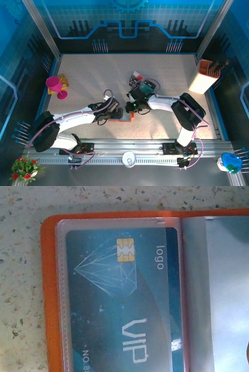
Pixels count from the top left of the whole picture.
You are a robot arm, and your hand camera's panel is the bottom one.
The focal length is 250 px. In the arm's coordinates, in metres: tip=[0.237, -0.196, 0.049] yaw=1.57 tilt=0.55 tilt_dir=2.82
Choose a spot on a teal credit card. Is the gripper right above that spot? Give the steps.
Teal credit card: at (121, 309)
Spot straight below the gripper: (111, 326)
Error right in the picture ≈ 0.005 m
Error up in the picture ≈ 0.007 m
Picture right, in the arm's axes = (cos(yaw), sin(yaw)) = (cos(1.57), sin(1.57)) = (0.001, 1.000)
Picture up, in the arm's axes = (-sin(yaw), cos(yaw)) = (-1.000, 0.001)
Move = error right × picture right + error up × picture up = 0.005 × (0.001, 1.000) + 0.007 × (-1.000, 0.001) = (-0.007, 0.005) m
New position = tip + move = (0.237, -0.196) + (-0.007, 0.005) = (0.230, -0.191) m
Length of the move = √((-0.007)² + 0.005²) = 0.009 m
Lined up (within 0.02 m)? 0.009 < 0.02, so yes
